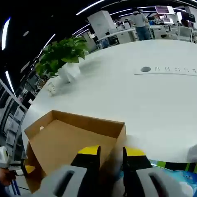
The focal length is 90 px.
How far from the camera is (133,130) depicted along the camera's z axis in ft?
0.539

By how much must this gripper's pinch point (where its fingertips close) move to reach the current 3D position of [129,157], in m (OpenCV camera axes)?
(0.000, -0.007, -0.051)

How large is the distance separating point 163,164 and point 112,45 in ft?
14.331

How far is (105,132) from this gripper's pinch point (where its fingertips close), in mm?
53

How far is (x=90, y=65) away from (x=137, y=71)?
0.404 meters

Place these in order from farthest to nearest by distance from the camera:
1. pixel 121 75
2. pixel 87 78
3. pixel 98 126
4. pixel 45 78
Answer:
1. pixel 45 78
2. pixel 87 78
3. pixel 121 75
4. pixel 98 126

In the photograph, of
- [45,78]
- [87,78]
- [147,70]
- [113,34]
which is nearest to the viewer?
[147,70]

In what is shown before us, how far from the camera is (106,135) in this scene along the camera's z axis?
171 mm

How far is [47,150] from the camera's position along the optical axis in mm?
169

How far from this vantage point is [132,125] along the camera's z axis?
175mm

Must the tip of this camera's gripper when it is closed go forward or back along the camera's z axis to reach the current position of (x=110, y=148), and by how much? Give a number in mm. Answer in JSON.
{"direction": "forward", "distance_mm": 21}

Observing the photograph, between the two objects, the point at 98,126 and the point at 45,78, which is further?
the point at 45,78

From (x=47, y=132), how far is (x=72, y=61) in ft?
1.239

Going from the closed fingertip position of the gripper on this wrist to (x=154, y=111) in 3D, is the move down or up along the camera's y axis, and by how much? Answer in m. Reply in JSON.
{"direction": "up", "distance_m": 0.037}

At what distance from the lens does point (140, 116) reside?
0.583 ft

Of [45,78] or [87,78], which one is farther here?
[45,78]

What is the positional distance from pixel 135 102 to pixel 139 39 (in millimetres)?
2734

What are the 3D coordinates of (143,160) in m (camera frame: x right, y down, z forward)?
(0.041, 0.059, 0.058)

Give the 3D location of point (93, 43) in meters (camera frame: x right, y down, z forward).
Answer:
(-0.404, -3.153, 4.269)

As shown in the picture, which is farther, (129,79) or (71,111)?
(71,111)

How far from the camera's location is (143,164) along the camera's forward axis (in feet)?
0.176

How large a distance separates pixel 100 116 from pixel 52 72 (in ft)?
1.472

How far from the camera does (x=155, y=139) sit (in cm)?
12.6

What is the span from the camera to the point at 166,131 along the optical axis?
12.3 centimetres

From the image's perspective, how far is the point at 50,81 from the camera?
112.0cm

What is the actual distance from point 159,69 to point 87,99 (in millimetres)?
294

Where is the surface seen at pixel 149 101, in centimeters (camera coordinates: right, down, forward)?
(12.7, 0.5, 19.2)
